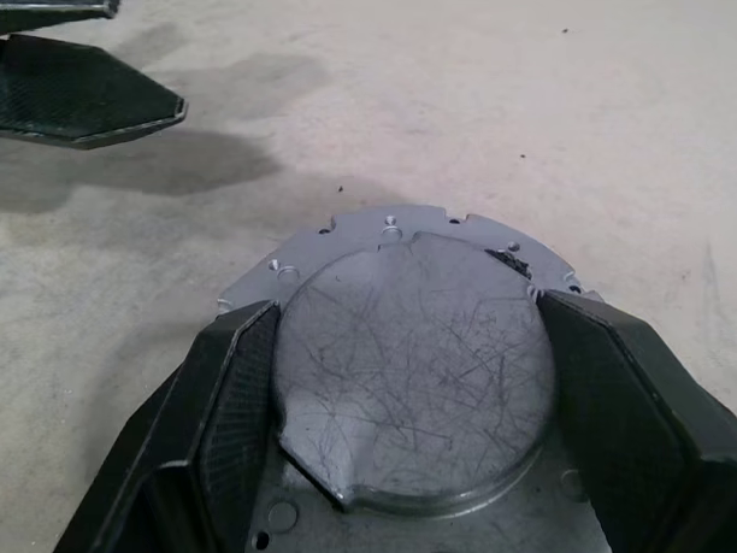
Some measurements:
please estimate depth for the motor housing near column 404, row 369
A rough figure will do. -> 9 cm
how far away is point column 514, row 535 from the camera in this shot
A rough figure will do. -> 8 cm
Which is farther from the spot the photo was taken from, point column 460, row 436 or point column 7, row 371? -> point column 7, row 371
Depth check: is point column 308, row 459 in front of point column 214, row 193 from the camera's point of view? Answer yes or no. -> yes
